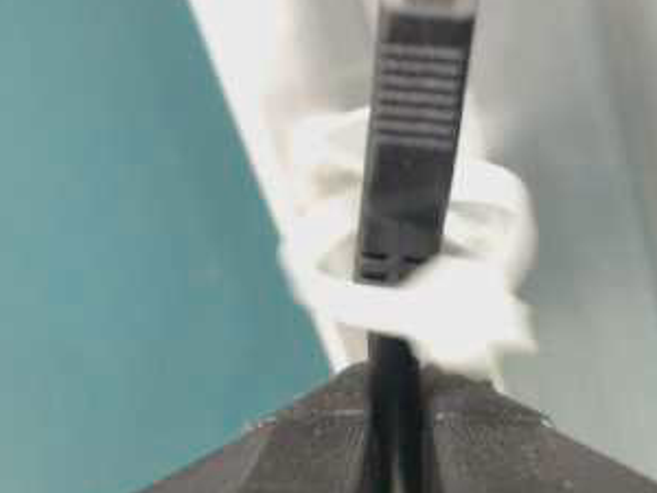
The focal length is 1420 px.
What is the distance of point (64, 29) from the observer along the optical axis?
19.2 centimetres

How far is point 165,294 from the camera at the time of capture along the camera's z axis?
205 mm

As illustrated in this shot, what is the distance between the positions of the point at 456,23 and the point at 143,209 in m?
0.078

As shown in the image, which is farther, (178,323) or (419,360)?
(178,323)

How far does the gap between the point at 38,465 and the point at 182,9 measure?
72 millimetres

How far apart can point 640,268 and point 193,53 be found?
0.066 m

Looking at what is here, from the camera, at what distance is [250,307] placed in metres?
0.205

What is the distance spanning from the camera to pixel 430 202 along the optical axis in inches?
5.72

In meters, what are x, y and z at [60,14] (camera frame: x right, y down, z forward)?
(-0.035, -0.030, 0.191)

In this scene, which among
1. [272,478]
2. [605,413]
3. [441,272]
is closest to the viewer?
[272,478]

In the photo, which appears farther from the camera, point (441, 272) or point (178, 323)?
point (178, 323)

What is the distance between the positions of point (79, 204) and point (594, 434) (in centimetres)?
7.9

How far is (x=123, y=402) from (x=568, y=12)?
0.282 ft

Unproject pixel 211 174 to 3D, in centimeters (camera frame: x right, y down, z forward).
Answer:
(-1.6, -1.0, 19.9)

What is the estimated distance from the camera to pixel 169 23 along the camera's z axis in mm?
191

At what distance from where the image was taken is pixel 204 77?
194 millimetres

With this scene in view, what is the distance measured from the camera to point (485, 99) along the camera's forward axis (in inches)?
7.14

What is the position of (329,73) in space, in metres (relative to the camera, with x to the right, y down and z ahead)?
(0.000, -0.021, 0.175)

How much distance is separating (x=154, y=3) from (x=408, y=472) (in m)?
0.074

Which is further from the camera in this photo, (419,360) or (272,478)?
(419,360)

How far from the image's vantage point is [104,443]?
213mm

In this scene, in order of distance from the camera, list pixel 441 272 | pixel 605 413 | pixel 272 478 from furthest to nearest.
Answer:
pixel 605 413 > pixel 441 272 > pixel 272 478

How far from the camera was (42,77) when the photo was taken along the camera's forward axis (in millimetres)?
194
